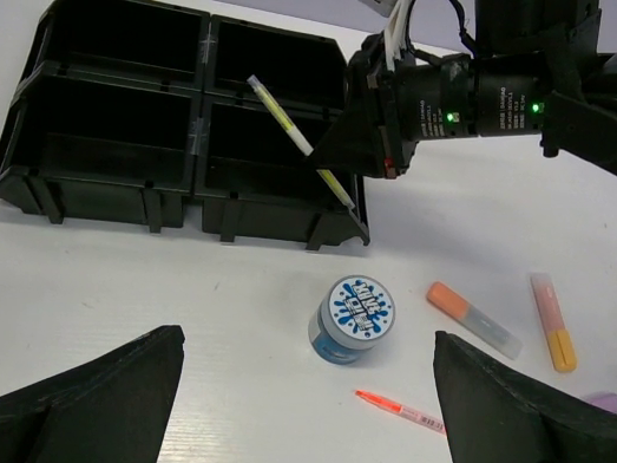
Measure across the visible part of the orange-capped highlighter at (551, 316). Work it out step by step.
Real size ≈ 11.8 cm
Opposite edges: (539, 274), (568, 371)
Size in pixels = √((568 - 539)² + (371 - 274)²) = 101 px
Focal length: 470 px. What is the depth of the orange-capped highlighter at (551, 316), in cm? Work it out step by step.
Distance = focal length × real size / size in pixels = 470 × 11.8 / 101 = 54.9 cm
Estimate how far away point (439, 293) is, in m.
0.497
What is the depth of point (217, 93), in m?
0.450
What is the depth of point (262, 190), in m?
0.510
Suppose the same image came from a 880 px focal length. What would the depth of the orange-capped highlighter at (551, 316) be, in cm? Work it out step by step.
Distance = focal length × real size / size in pixels = 880 × 11.8 / 101 = 102.8 cm
